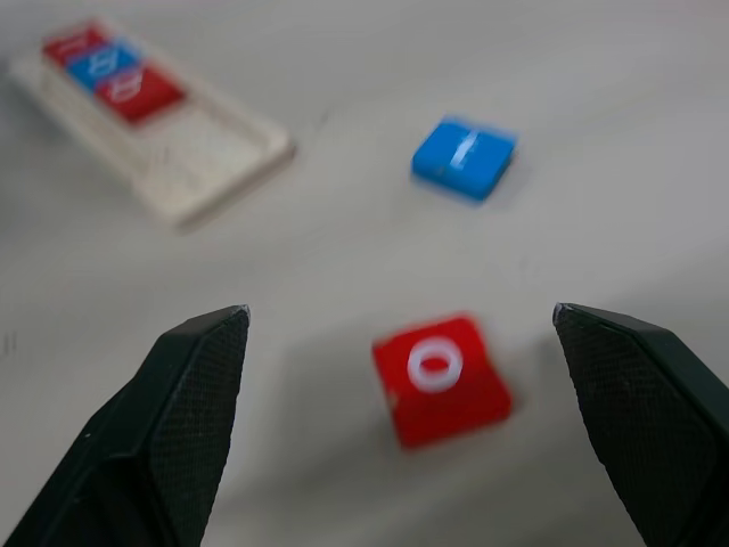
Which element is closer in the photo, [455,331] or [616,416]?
[616,416]

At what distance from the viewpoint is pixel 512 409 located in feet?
0.351

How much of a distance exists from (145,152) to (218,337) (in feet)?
0.398

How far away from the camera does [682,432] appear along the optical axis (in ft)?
0.205

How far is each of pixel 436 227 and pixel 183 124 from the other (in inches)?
4.37

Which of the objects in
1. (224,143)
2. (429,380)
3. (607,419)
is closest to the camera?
(607,419)

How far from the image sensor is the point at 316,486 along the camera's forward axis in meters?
0.097

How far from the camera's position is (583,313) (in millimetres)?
90

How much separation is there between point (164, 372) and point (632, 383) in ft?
0.243

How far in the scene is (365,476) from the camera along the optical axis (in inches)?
3.93

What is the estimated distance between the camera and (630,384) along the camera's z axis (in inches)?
2.90

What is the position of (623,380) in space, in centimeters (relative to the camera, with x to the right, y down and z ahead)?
(4.5, 1.8, 7.5)

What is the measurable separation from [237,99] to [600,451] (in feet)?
0.589

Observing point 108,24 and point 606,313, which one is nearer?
point 606,313

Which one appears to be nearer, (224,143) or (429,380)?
(429,380)

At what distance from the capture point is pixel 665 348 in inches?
2.82

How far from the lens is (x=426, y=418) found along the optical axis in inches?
4.00

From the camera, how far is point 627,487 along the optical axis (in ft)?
0.245

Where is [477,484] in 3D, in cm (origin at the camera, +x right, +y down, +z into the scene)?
(2.6, 4.6, 9.8)

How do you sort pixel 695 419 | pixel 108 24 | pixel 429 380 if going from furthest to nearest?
pixel 108 24, pixel 429 380, pixel 695 419

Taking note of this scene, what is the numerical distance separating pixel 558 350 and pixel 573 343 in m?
0.023

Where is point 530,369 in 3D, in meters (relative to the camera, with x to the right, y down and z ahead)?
(0.043, 0.024, 0.112)

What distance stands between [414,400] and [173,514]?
0.189 feet
